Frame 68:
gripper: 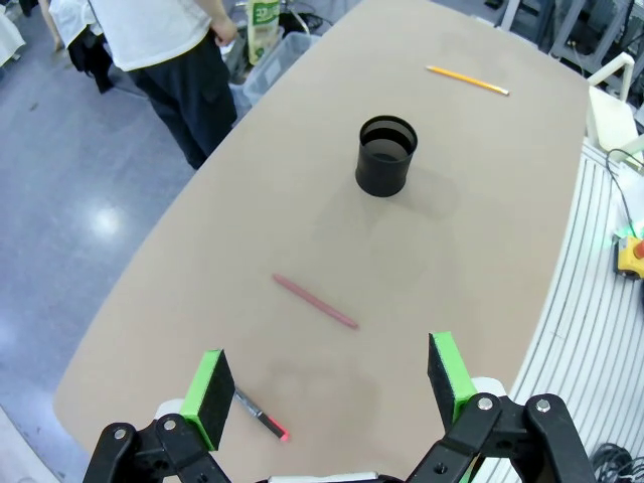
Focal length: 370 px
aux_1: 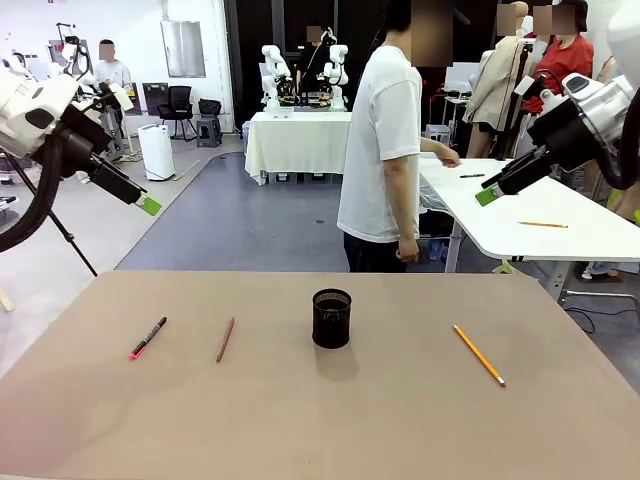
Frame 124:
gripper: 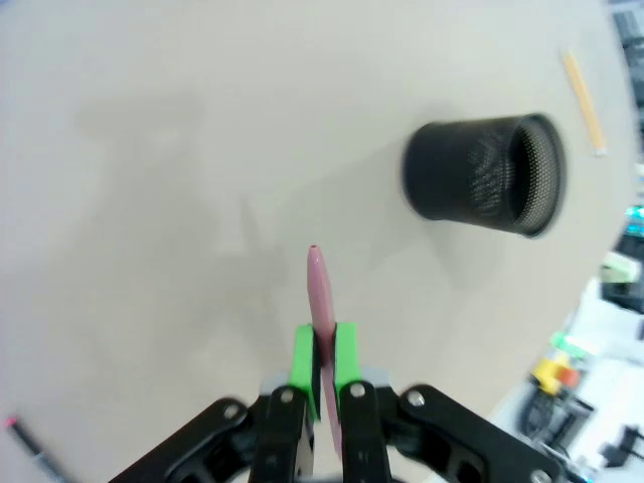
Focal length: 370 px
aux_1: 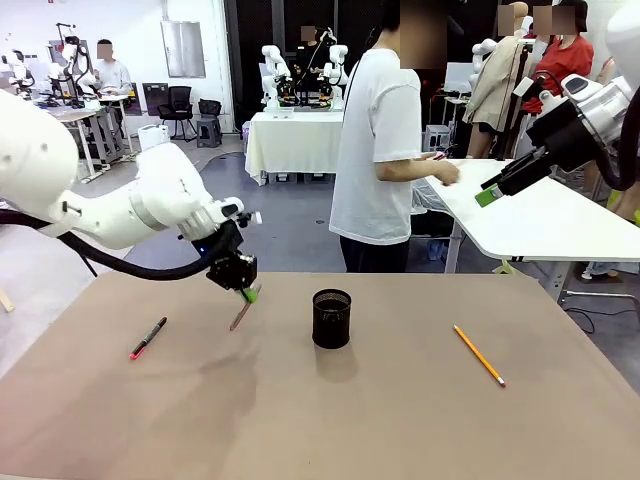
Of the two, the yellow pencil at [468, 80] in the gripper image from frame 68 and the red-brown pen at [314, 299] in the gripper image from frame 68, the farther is the yellow pencil.
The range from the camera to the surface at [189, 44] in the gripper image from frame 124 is 0.190 meters.
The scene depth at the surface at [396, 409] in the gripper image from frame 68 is 0.458 meters.
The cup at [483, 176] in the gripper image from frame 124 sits 0.206 meters from the camera.
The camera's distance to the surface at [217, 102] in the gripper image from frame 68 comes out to 1.098 meters.
